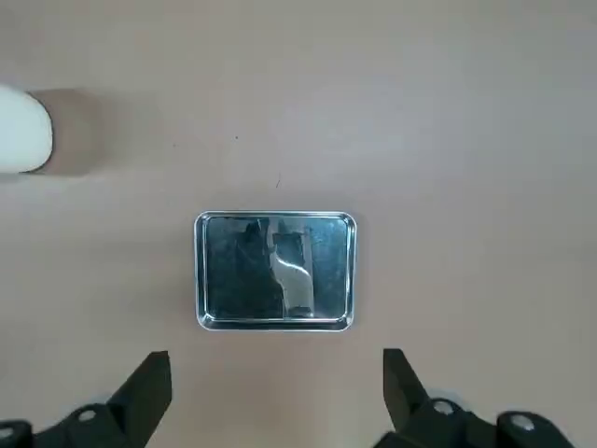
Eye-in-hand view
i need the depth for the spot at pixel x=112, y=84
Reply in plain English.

The distance from the camera to the spot at pixel x=112, y=84 is 0.576 meters.

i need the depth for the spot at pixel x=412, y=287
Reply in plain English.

The distance from the camera to the spot at pixel x=412, y=287 is 0.623 meters.

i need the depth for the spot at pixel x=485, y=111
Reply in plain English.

The distance from the camera to the spot at pixel x=485, y=111 is 0.585 meters.

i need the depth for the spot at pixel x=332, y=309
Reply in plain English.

The distance from the camera to the spot at pixel x=332, y=309 is 0.623 meters.

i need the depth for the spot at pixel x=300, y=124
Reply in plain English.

The distance from the camera to the spot at pixel x=300, y=124 is 0.587 meters.

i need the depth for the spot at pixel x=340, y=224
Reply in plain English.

The distance from the camera to the spot at pixel x=340, y=224 is 0.602 meters.

